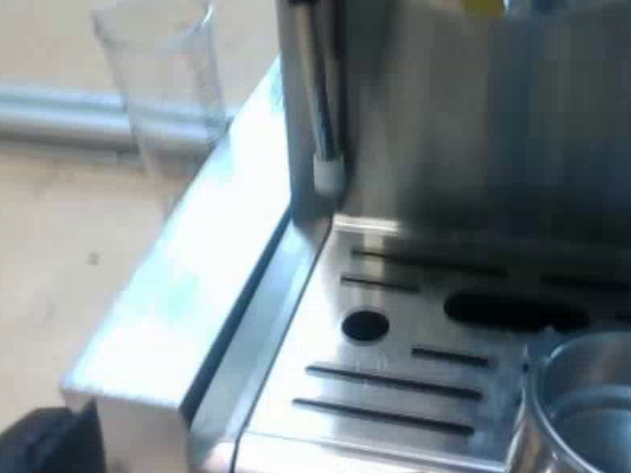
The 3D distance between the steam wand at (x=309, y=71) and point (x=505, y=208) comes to 97 mm.
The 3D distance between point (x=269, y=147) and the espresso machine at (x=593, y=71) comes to 188 mm.
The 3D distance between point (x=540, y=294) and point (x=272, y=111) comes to 191 mm.
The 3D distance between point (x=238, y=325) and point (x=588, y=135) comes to 158 mm.
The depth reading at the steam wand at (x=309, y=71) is 372 mm.
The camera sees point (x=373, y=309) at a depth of 384 mm.
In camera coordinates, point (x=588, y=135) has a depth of 358 mm.
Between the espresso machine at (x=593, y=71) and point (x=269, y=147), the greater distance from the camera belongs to point (x=269, y=147).
